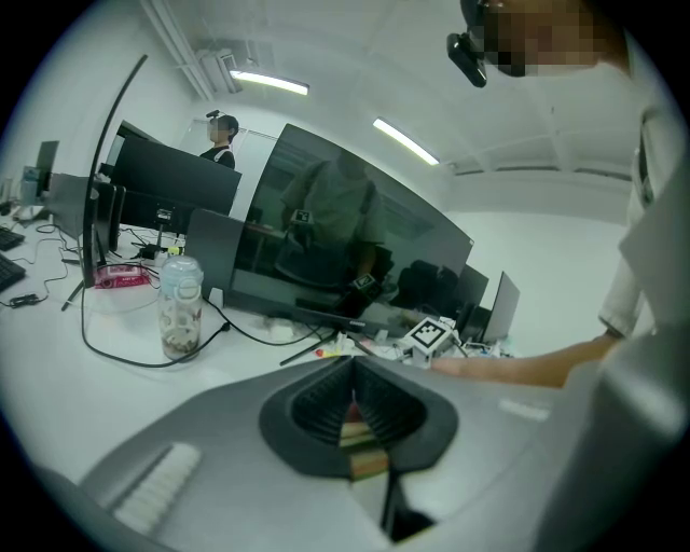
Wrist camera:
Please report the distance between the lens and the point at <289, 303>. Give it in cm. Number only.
34
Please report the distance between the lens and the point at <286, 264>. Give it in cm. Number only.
31
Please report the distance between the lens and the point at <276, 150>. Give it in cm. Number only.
25
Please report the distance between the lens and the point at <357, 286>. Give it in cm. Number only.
38
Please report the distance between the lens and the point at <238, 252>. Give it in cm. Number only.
28
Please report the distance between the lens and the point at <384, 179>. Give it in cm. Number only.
32
